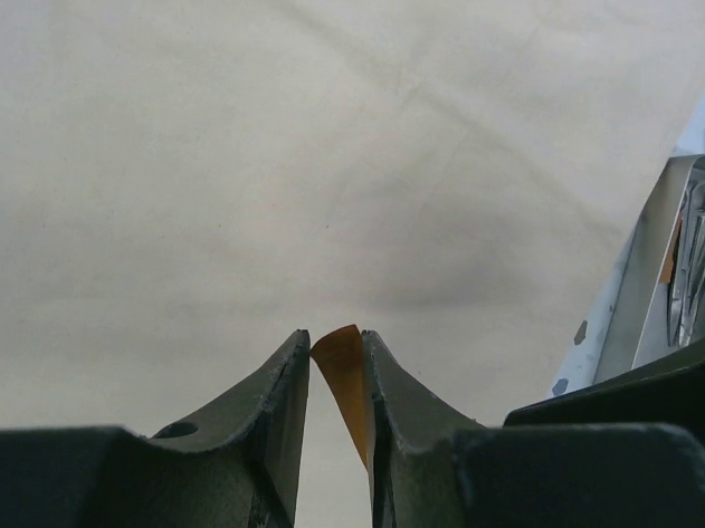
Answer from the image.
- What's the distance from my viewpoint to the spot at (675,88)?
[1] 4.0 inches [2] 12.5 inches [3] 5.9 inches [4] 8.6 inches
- 2
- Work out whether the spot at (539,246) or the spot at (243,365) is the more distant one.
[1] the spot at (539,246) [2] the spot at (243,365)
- 1
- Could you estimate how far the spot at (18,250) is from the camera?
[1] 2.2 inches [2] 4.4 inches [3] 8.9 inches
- 3
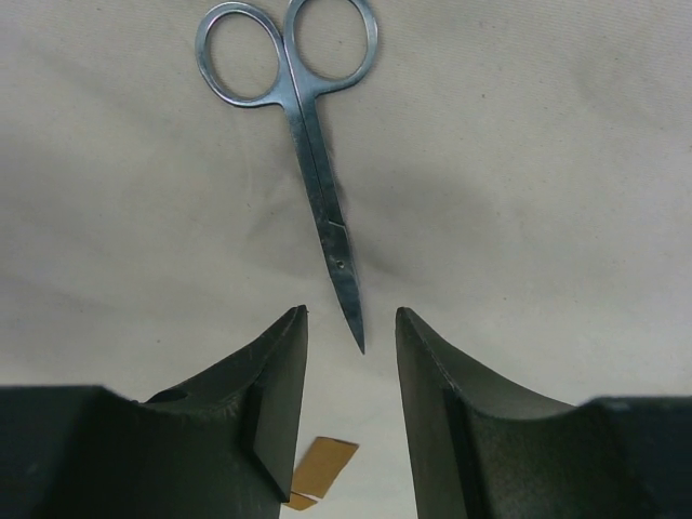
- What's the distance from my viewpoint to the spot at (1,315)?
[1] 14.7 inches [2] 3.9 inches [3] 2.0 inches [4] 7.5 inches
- 4
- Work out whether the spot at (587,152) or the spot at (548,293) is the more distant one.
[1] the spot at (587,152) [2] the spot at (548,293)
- 2
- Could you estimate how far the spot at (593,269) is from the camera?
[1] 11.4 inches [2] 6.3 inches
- 2
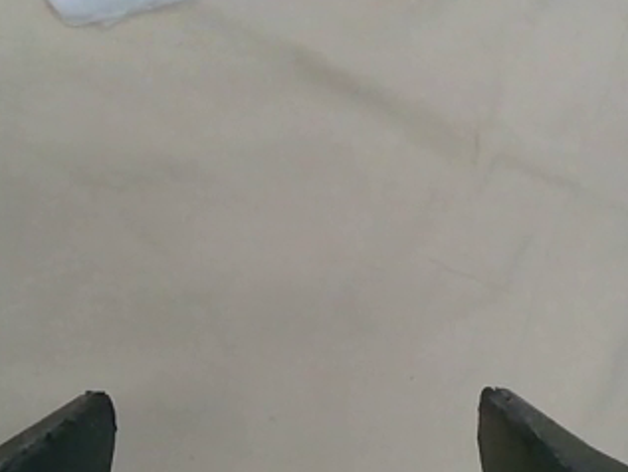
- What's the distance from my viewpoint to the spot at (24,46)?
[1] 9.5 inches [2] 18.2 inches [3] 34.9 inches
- 1
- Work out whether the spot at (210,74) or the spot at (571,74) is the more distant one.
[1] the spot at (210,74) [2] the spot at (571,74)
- 2
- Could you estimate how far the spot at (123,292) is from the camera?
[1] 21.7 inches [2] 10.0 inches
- 2
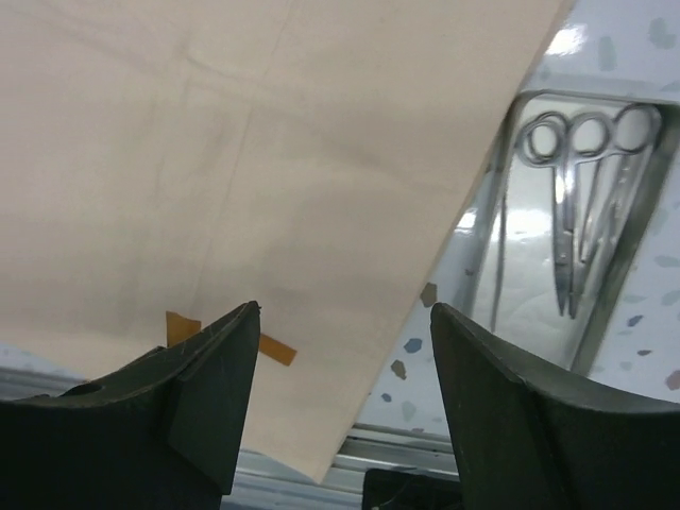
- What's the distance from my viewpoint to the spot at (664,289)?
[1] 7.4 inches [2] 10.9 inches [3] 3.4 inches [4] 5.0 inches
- 2
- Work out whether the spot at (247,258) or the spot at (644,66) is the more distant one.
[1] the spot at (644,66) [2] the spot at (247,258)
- 2
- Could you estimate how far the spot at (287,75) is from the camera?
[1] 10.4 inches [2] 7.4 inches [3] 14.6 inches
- 1
